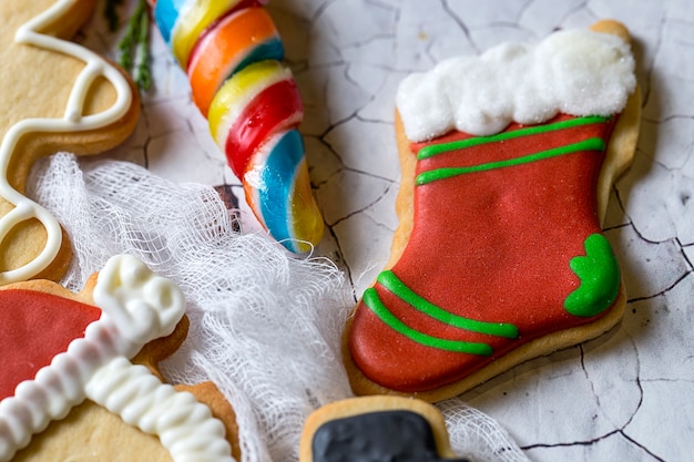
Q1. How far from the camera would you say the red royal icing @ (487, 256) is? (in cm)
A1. I'd say 26.9 cm.

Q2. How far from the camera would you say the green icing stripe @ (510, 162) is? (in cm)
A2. I'd say 28.0 cm.

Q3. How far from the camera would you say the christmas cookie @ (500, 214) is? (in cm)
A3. I'd say 27.5 cm.

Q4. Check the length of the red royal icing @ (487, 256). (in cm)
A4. My estimate is 7.3 cm.

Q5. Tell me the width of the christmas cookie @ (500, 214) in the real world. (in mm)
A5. Close to 53 mm.

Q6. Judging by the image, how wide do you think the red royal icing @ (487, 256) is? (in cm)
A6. Around 4.5 cm, I'd say.

